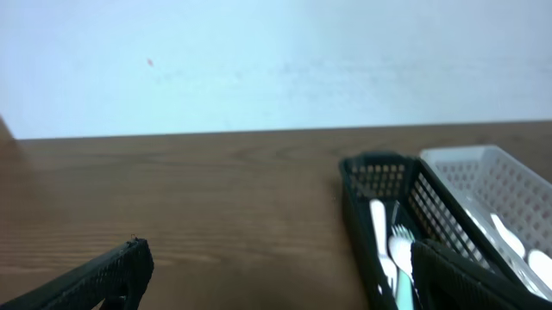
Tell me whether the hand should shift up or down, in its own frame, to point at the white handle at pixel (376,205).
down
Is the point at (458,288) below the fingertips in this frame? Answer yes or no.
Yes.
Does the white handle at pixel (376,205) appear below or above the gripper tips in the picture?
Above.
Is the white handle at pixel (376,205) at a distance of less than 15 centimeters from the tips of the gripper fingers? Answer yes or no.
No.
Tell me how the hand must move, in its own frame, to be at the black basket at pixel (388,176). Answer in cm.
right by 16.8; down by 14.6; forward by 30.0
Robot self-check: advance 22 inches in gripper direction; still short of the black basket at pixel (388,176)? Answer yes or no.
No.
